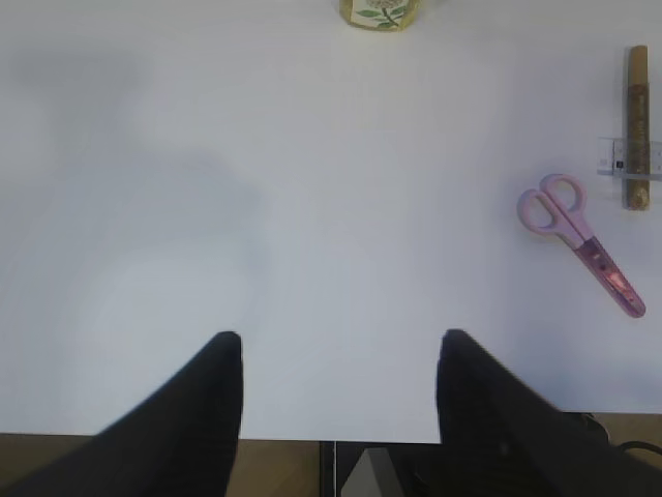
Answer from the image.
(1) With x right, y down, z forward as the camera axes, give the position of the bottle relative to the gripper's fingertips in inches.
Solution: (1.1, -7.6, 10.2)
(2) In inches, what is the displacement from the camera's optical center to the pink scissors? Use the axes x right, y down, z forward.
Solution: (7.2, -0.2, 15.4)
